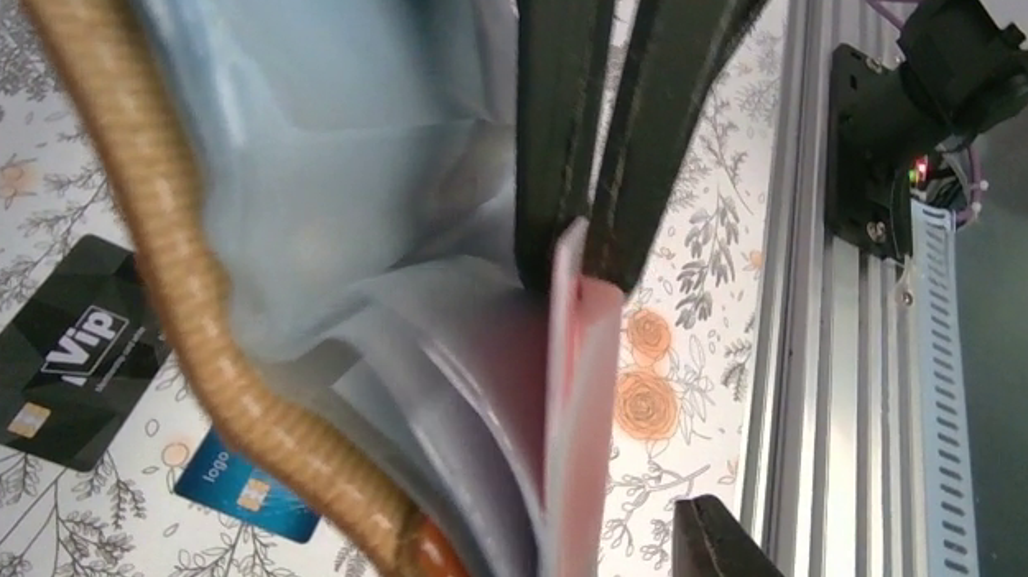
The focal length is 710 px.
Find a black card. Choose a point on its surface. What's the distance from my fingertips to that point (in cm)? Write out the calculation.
Where the fingertips would meet: pixel (610, 536), depth: about 9.5 cm
Black card: pixel (48, 392), depth: about 26.2 cm
Forward = object depth - fingertip depth = 26.2 - 9.5 = 16.7 cm
Right of the fingertips: about -20.5 cm
Down from the fingertips: about 0.8 cm
Straight-line distance = sqrt(forward^2 + right^2 + down^2) = sqrt(16.7^2 + (-20.5)^2 + 0.8^2) = 26.5 cm
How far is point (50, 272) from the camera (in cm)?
27.9
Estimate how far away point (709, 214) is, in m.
0.45
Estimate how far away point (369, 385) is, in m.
0.07
